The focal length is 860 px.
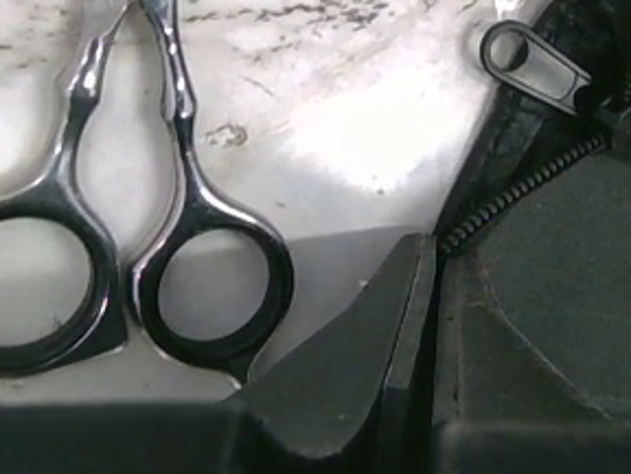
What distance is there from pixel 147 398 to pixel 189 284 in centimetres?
1.9

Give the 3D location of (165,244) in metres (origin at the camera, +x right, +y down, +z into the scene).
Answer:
(-0.021, 0.001, 0.131)

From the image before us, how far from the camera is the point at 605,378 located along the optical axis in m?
0.176

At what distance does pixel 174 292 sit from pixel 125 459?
0.103m

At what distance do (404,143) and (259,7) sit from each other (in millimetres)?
34

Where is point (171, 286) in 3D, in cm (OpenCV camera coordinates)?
(-2.1, 0.7, 13.7)

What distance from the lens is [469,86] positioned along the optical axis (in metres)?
0.145

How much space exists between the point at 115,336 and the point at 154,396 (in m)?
0.015

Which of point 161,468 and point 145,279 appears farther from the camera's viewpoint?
point 145,279

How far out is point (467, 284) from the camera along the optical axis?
12.0cm

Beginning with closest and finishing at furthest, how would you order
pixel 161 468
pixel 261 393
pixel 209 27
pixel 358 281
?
pixel 161 468 → pixel 261 393 → pixel 209 27 → pixel 358 281

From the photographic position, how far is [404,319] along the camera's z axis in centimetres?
10.7

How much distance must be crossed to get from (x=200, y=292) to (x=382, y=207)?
3.3 centimetres

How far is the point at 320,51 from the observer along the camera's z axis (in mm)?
133

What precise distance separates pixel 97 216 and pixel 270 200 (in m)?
0.026

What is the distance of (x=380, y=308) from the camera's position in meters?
0.111

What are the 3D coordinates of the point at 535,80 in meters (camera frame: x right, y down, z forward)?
(0.038, -0.027, 0.145)

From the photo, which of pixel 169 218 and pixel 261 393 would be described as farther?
pixel 169 218

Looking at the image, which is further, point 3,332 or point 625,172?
point 625,172

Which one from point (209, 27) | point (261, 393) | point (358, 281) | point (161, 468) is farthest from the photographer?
point (358, 281)

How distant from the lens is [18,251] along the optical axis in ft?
0.418

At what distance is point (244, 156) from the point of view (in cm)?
13.5

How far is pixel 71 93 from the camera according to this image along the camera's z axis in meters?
0.119
